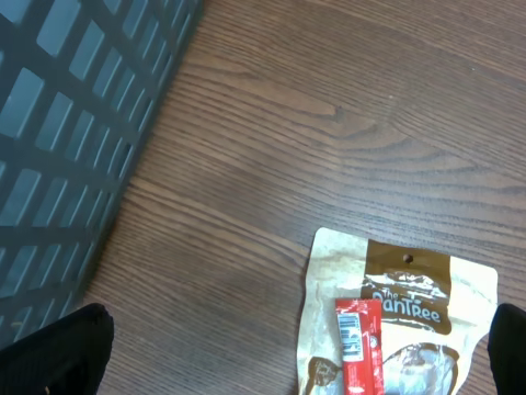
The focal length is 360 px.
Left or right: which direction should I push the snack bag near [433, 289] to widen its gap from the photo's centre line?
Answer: right
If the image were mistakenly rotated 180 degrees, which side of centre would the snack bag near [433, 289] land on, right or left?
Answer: left
